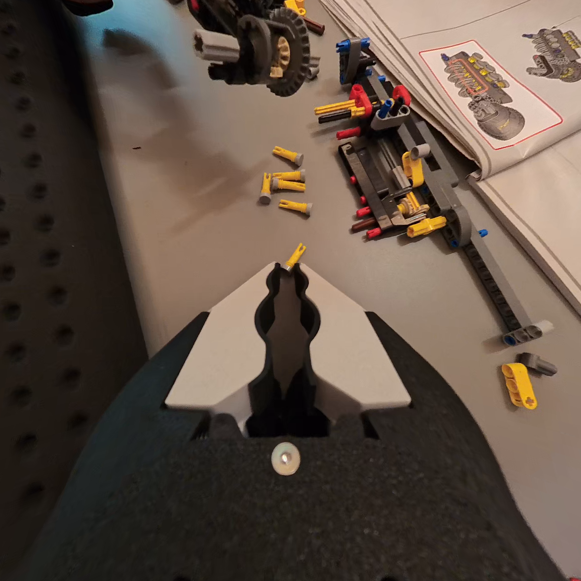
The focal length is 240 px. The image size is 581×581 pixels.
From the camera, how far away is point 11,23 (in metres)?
0.166

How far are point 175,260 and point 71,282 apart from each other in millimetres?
52

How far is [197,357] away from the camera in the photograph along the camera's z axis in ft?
0.251

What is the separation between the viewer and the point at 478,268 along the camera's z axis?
0.152 meters

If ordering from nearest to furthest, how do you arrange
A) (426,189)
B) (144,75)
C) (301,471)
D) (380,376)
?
(301,471), (380,376), (426,189), (144,75)

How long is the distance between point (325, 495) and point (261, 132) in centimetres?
20.4

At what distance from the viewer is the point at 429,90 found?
0.173m

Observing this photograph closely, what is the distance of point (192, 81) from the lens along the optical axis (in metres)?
0.186

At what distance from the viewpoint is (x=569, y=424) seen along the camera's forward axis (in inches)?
5.34

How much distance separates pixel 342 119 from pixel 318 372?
18.9 cm

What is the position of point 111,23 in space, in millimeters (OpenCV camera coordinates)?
(-145, -216, 197)

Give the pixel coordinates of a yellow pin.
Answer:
(293,257)

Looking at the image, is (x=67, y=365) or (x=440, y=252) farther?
(x=440, y=252)

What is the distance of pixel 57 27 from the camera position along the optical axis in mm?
179

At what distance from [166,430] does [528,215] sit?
0.744 ft

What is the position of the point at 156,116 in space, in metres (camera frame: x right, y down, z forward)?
(-0.098, -0.128, 0.178)

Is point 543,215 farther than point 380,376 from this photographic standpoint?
Yes

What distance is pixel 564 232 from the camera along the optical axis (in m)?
0.158
